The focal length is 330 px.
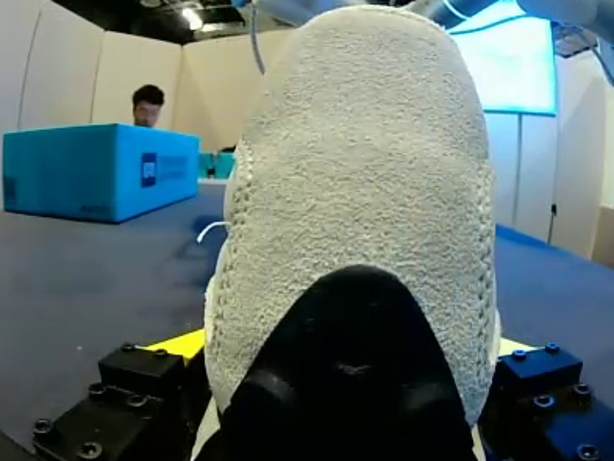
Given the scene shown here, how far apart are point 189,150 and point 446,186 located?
71.4cm

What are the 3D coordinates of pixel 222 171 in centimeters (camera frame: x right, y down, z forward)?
(-50.9, -34.7, 191.4)

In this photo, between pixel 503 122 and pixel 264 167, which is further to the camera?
pixel 503 122

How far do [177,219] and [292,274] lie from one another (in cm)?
46.4

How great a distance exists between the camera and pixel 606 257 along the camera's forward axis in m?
2.00

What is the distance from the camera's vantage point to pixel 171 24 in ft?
13.56

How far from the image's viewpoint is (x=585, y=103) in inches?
76.93

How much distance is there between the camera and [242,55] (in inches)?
94.15

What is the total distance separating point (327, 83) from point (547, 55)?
1.80 meters

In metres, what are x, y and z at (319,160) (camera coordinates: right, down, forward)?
(0.003, -0.015, 0.068)

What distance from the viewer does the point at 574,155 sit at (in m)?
2.04

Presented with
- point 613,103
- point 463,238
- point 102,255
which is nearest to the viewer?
point 463,238

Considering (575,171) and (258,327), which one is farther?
(575,171)

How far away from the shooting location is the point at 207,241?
0.38 metres

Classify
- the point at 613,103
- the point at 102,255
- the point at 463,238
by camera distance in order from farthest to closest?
the point at 613,103
the point at 102,255
the point at 463,238

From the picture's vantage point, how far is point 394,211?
0.210ft

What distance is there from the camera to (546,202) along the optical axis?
2.02 metres

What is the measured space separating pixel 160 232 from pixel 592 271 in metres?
0.54

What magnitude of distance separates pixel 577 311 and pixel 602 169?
10.040 feet

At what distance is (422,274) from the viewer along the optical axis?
6.1 cm

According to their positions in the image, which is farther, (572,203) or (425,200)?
(572,203)

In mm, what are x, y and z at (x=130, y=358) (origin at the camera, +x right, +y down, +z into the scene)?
(-45, 33, 71)

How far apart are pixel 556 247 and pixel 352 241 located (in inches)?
18.83
